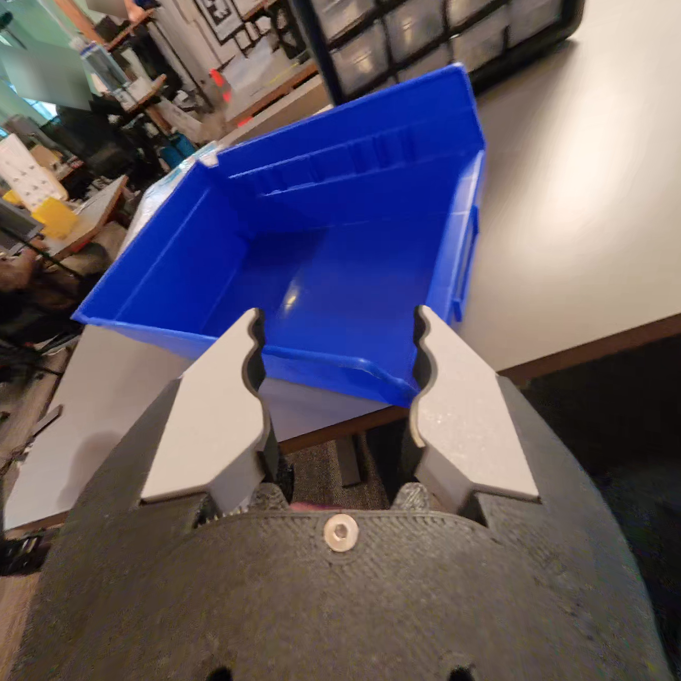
Question: I want to know how far pixel (62, 199) is from the camera. Roughly is fine.
Answer: 213 centimeters

Question: Which has the lower depth value, pixel (376, 598) or pixel (242, 231)?
Answer: Pixel (376, 598)

Question: Estimate how far from the lens pixel (118, 166) is. Roughly is fine.
Answer: 319 centimeters

